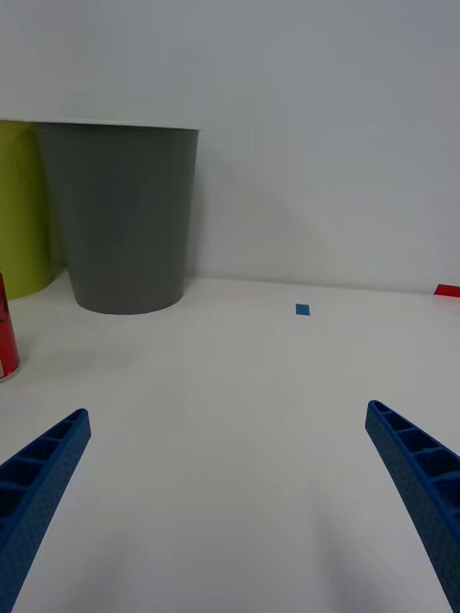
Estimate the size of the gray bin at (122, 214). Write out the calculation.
Actual span ≈ 23.5 cm
Opposite edges: (107, 312), (117, 125)
Apparent span = √((117 − 107)² + (312 − 125)²) = 187 px
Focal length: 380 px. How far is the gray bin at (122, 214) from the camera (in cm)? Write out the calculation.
Depth = focal length × actual span ÷ apparent span = 380 × 23.5 ÷ 187 = 47.8 cm
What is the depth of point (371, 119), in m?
0.511
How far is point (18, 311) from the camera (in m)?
0.526
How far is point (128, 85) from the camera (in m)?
0.554
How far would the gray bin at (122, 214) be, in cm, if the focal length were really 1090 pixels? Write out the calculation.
Depth = focal length × actual span ÷ apparent span = 1090 × 23.5 ÷ 187 = 137.0 cm
